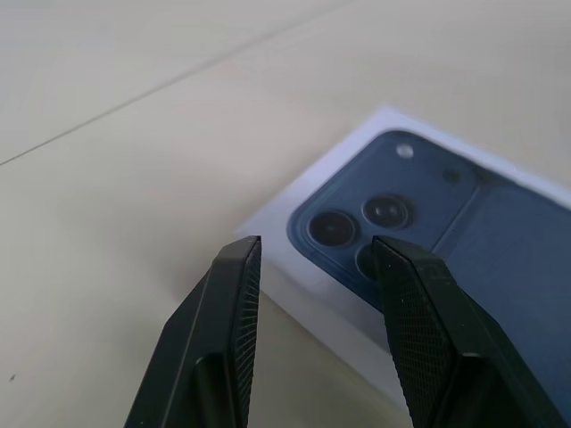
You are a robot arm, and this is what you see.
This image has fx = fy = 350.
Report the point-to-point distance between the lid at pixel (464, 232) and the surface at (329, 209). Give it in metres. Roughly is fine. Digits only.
0.05

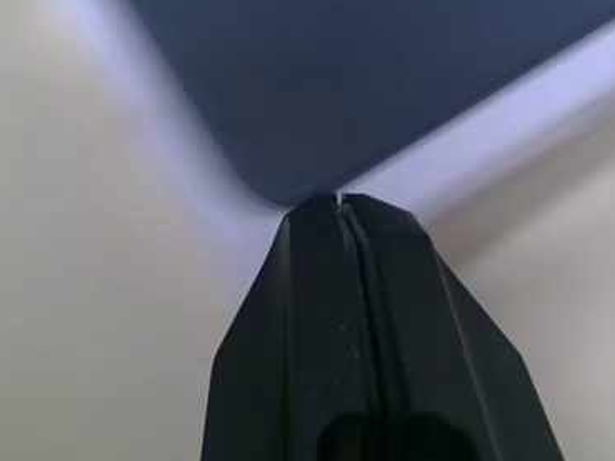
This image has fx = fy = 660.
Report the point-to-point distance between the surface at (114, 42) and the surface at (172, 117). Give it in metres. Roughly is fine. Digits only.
0.03

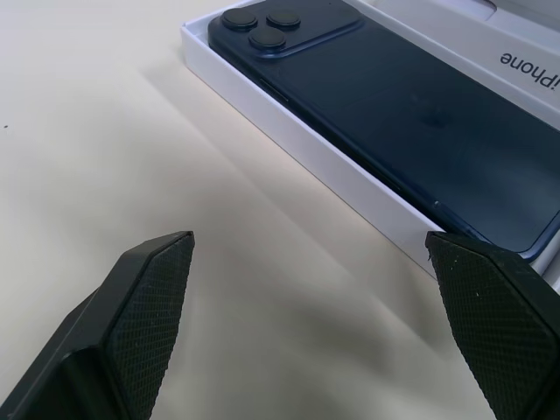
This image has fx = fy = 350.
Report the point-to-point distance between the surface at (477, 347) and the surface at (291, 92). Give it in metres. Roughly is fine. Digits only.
0.10

